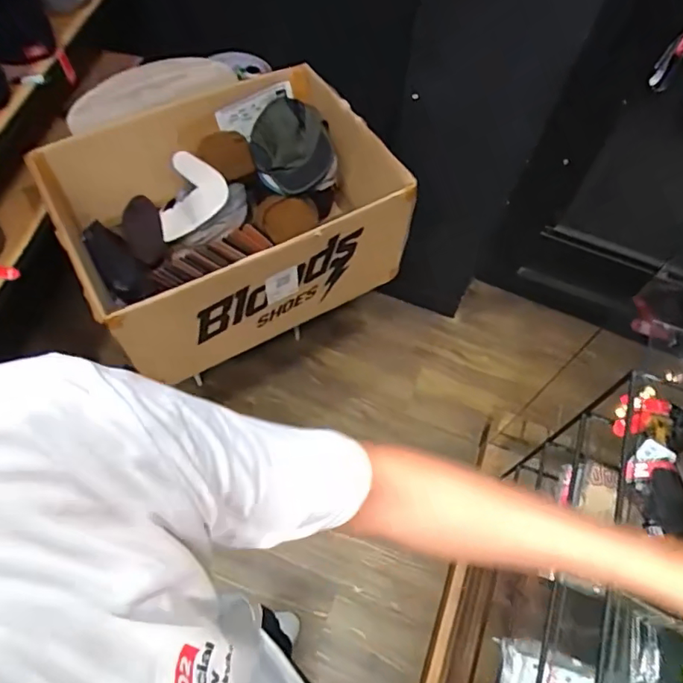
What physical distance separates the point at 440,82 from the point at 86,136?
0.80m

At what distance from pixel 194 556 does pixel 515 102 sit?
1.25 m

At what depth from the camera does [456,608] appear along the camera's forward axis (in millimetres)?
1390

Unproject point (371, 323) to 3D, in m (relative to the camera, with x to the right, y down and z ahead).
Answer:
(0.104, -0.063, 1.815)

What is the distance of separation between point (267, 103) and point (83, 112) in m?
0.40

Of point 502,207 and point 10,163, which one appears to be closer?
point 10,163

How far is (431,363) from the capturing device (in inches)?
69.75

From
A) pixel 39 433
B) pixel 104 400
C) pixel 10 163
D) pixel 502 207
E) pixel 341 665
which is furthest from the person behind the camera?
pixel 502 207

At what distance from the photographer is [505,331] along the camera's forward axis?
188.2 cm

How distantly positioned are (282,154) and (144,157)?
323mm

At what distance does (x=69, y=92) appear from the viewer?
43.79 inches

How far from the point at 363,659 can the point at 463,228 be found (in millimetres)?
1292

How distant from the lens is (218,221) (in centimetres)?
127.8

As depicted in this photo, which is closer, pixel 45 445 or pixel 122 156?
pixel 45 445

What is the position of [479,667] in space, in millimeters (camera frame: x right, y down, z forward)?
(341, 809, 1313)

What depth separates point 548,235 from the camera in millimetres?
1642

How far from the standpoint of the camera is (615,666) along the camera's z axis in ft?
2.65

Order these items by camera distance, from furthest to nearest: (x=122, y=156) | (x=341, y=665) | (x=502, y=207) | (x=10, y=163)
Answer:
(x=502, y=207) → (x=341, y=665) → (x=122, y=156) → (x=10, y=163)

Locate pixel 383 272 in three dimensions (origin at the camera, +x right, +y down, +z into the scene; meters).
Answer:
(0.105, -0.173, 1.325)

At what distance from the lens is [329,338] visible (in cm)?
182.0

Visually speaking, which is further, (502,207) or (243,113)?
(502,207)

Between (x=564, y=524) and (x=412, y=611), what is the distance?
1162mm

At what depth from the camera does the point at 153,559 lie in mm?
248
